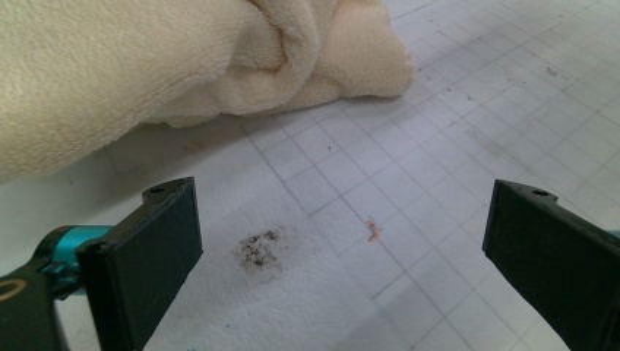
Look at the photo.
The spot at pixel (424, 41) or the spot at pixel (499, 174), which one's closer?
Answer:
spot at pixel (499, 174)
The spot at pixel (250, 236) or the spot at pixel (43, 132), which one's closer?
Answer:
spot at pixel (43, 132)
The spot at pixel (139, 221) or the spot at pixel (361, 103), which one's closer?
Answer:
spot at pixel (139, 221)
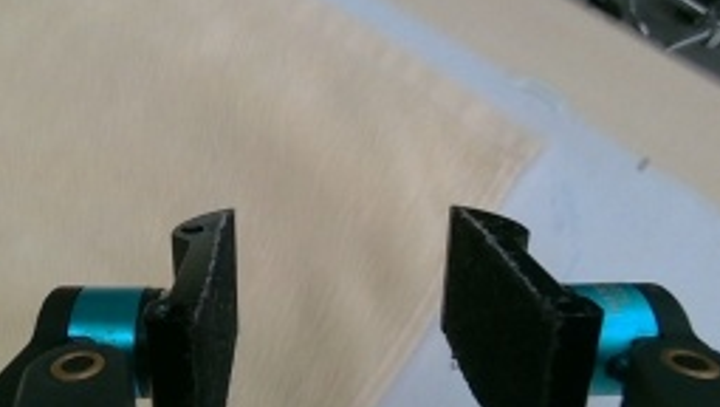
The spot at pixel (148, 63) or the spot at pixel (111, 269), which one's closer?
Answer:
spot at pixel (111, 269)
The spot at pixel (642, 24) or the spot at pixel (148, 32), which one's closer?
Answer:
spot at pixel (148, 32)
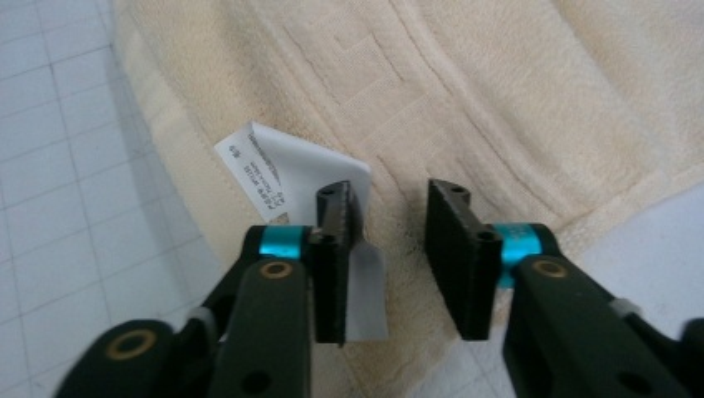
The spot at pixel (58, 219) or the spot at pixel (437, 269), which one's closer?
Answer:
spot at pixel (437, 269)
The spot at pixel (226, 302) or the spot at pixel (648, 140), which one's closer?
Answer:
spot at pixel (226, 302)
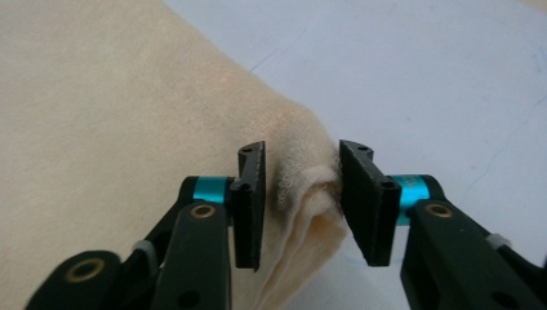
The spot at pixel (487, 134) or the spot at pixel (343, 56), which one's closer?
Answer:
spot at pixel (487, 134)
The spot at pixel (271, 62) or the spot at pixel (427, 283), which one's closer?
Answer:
spot at pixel (427, 283)
